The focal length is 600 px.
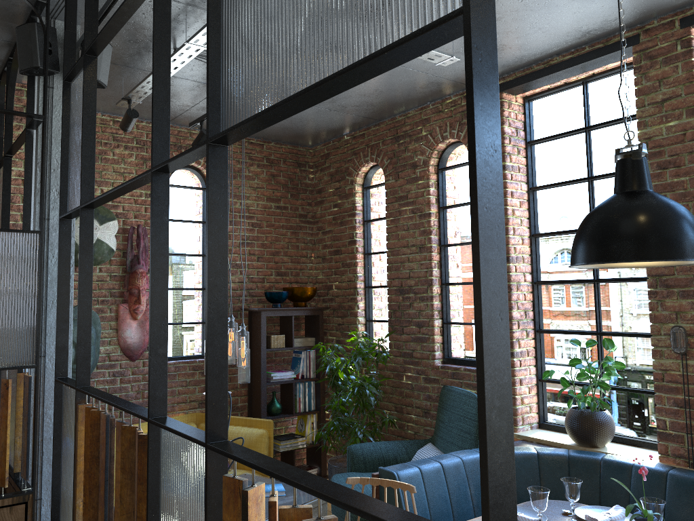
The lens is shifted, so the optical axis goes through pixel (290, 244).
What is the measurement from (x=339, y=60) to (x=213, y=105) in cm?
43

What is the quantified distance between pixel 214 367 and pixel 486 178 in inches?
30.7

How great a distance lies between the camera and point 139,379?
5.00 m

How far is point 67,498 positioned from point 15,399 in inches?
46.4

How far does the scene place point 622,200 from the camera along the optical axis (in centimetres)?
244

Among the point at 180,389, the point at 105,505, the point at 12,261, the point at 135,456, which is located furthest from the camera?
the point at 180,389

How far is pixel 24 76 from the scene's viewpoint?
420 cm

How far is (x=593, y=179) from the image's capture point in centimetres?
397

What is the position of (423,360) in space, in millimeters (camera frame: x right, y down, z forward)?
(1078, 928, 4806)

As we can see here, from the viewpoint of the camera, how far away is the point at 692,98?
325 cm

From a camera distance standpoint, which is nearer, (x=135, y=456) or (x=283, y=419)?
(x=135, y=456)

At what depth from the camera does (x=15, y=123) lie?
14.1 ft

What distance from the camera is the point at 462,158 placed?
4737mm

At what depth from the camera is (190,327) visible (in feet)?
17.8

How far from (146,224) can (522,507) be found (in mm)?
3559

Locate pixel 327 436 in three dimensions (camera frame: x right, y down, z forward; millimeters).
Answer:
(297, 1529, 4775)

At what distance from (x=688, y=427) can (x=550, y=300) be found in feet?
3.95

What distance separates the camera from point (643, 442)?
3.61 meters

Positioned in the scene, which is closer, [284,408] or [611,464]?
[611,464]

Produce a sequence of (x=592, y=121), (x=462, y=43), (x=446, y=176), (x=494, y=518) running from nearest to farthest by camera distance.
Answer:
(x=494, y=518)
(x=462, y=43)
(x=592, y=121)
(x=446, y=176)

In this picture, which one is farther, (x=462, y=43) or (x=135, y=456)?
(x=462, y=43)

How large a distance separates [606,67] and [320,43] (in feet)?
11.6

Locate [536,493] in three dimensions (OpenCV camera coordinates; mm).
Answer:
(1121, 1128, 2713)
